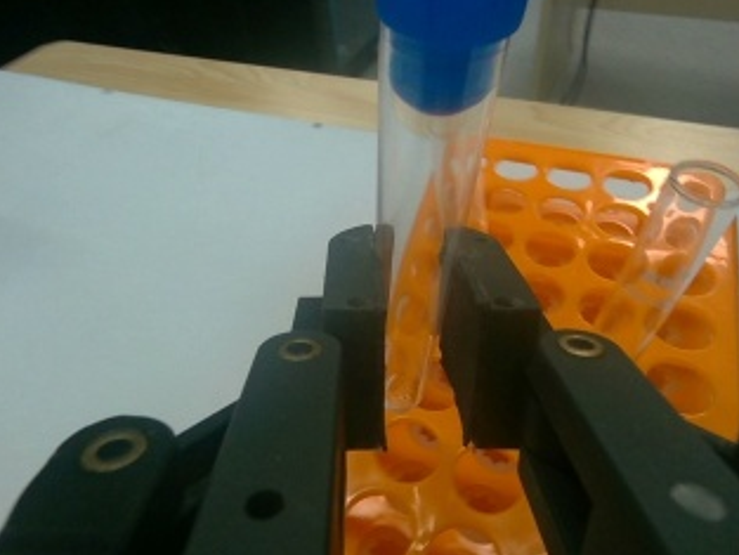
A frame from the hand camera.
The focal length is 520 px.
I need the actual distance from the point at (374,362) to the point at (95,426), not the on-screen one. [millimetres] Going straight from the point at (374,362) to the point at (95,426) covers 38 millimetres.
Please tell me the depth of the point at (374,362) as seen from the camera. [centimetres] Along the camera's viewing axis, the point at (374,362) is 7.9 centimetres out.
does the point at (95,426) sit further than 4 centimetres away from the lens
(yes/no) yes
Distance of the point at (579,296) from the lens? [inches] From the viewpoint of this photo, the point at (579,296) is 6.8 inches away.
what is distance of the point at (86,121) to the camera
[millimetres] The estimated depth of the point at (86,121) from the camera is 390 millimetres.
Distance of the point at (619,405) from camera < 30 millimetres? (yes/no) no
